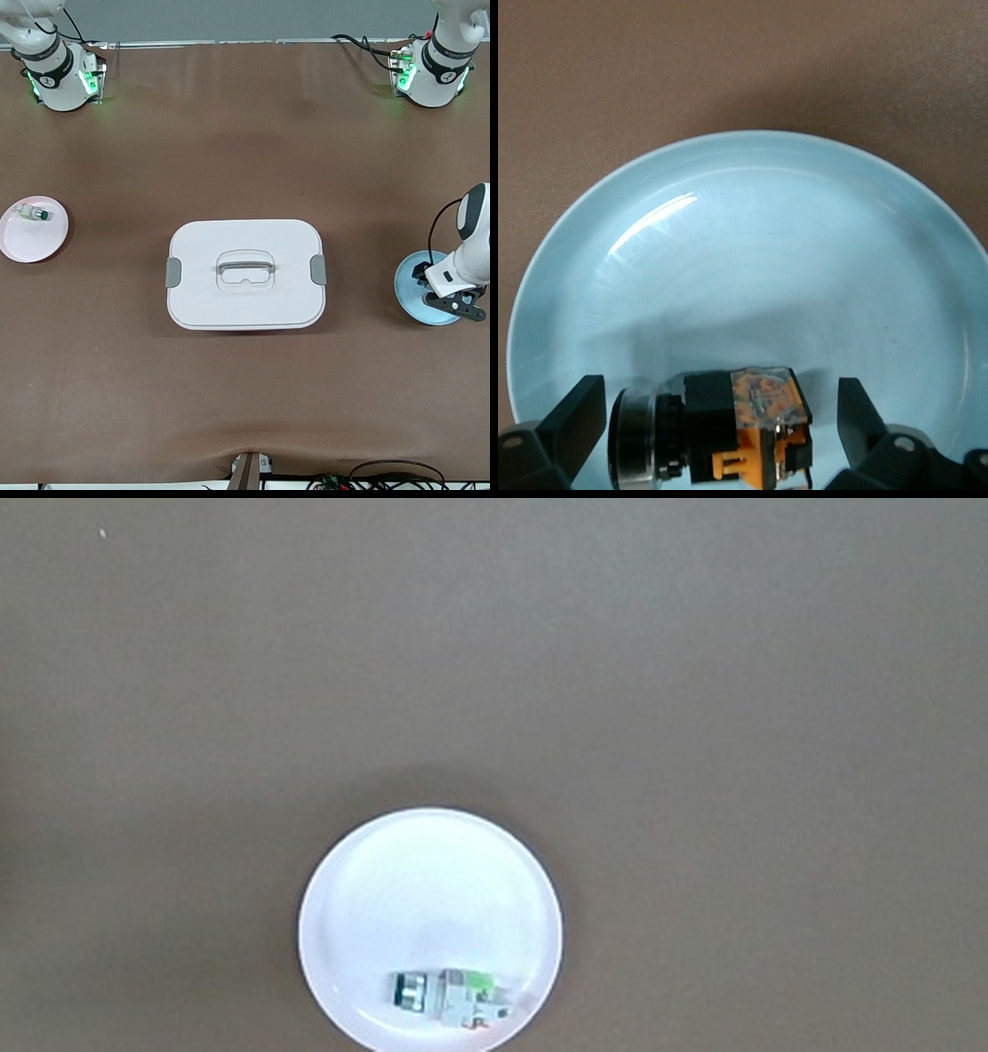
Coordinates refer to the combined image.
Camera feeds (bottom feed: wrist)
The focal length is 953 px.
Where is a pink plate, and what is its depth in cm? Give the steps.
Pixel: (430, 938)
Opposite edges: (297, 935), (562, 935)
Apparent size = 562 − 297 = 265 px
Real size ≈ 18.6 cm
Distance from the camera = focal length × real size ÷ apparent size = 953 × 18.6 ÷ 265 = 66.9 cm
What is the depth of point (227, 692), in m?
0.658
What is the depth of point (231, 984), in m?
0.690
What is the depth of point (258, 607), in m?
0.649
